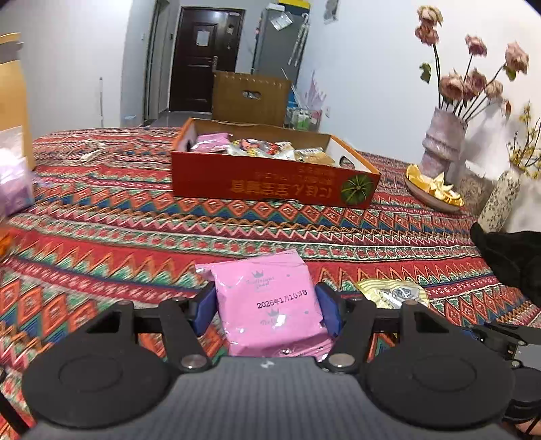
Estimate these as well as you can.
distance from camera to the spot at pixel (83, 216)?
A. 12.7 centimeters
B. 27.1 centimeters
B. 27.1 centimeters
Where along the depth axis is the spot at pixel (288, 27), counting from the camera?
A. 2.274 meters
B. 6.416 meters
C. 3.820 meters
A. 2.274 meters
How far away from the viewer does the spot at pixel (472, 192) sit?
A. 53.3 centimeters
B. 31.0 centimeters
A. 53.3 centimeters
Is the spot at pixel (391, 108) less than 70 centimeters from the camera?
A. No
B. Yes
A. No
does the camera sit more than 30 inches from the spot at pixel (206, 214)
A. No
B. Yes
A. No
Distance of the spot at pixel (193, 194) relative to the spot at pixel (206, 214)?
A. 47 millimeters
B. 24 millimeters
A. 47 millimeters
